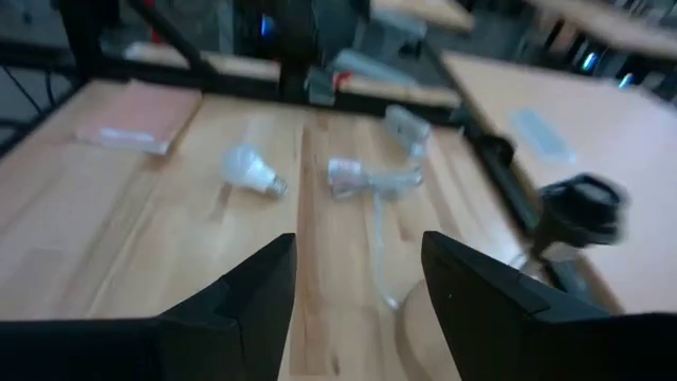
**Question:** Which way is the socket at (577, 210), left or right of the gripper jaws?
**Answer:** right

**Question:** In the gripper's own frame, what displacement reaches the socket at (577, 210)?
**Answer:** 14.0 cm to the right; 3.3 cm down; 10.1 cm forward

